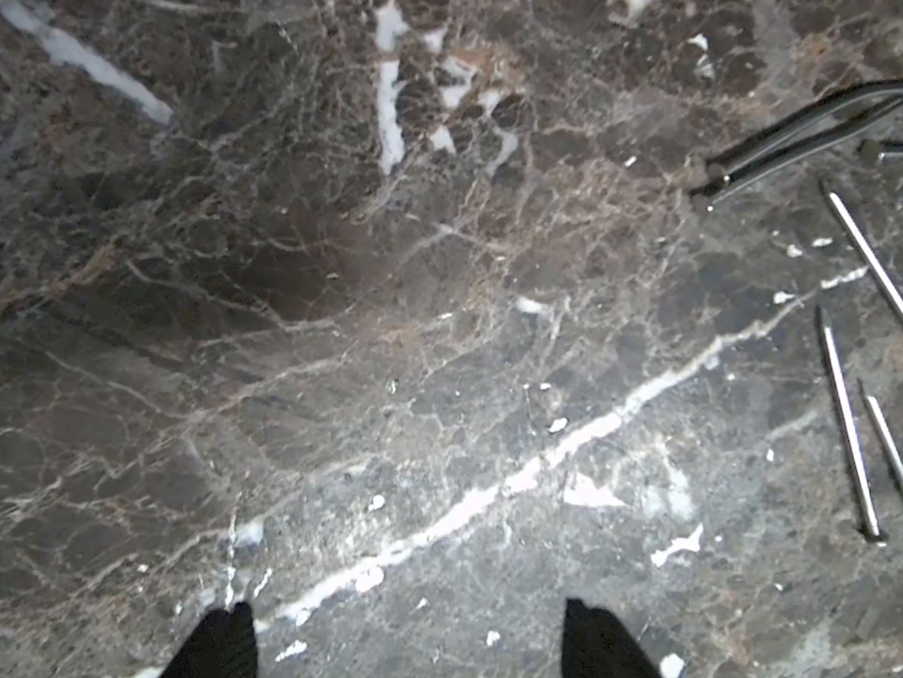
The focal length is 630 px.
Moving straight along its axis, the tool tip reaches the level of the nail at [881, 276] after 4.3 in.
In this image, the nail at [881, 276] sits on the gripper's right.
